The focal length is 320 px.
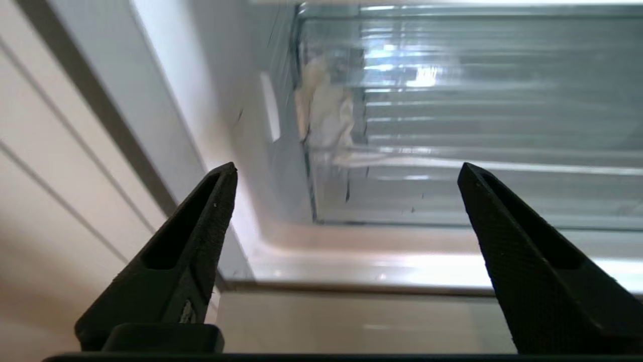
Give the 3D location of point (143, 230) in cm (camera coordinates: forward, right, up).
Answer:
(23.8, -13.1, -3.6)

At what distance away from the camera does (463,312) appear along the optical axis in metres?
0.231

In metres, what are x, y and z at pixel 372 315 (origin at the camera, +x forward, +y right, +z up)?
(0.231, 0.036, -0.096)

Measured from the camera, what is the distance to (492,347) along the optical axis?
0.728 ft

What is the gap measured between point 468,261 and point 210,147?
175mm

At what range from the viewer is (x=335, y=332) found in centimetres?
22.4

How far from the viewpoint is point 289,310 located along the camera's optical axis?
234mm

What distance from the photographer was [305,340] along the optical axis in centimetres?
22.1

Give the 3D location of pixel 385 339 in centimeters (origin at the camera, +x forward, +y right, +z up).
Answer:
(22.3, 4.4, -10.9)

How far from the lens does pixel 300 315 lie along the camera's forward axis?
0.232 meters

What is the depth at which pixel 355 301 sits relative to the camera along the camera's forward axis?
236mm

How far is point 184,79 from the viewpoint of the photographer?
0.413ft

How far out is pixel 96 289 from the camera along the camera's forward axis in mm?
295
